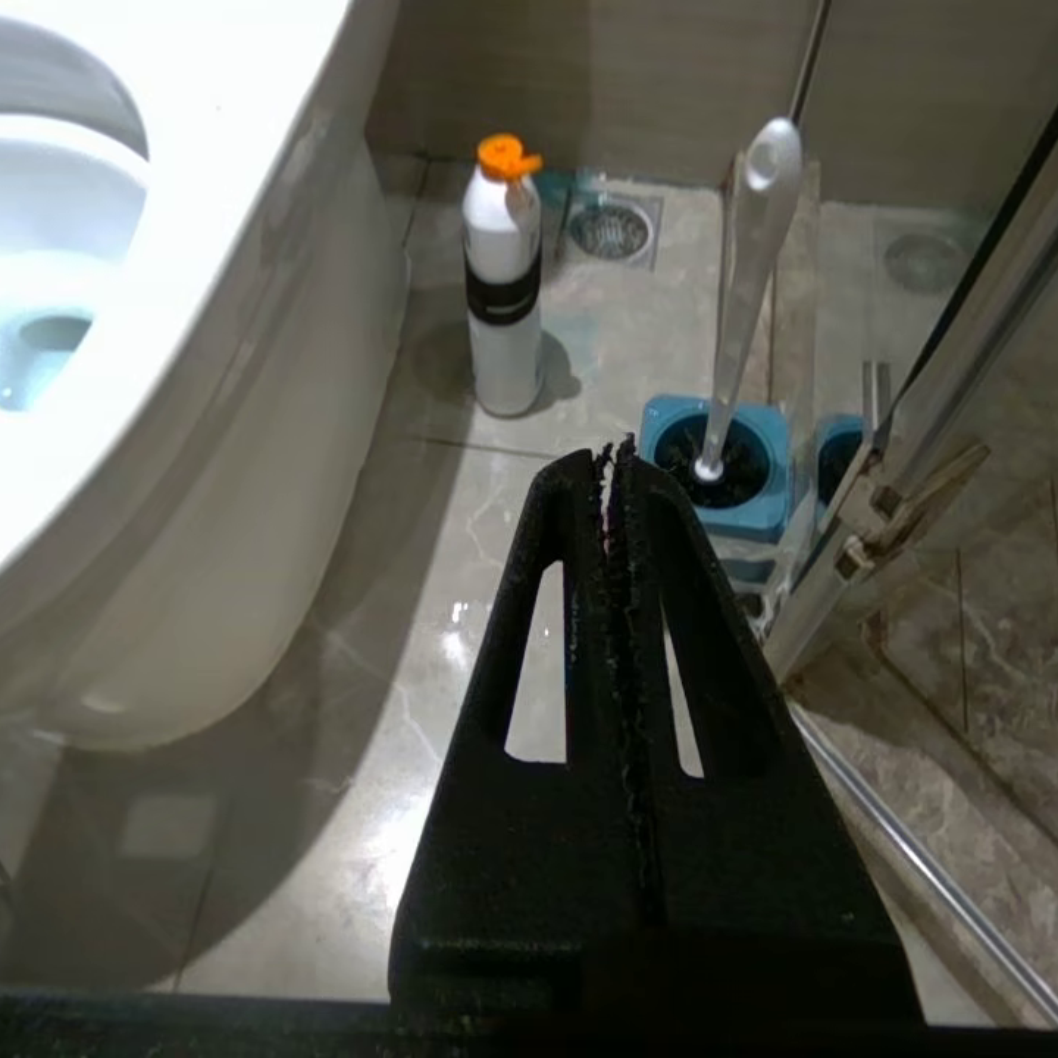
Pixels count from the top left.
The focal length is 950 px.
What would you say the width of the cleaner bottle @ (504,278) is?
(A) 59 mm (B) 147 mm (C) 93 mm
(A)
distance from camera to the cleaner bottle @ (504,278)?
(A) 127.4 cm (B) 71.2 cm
(B)
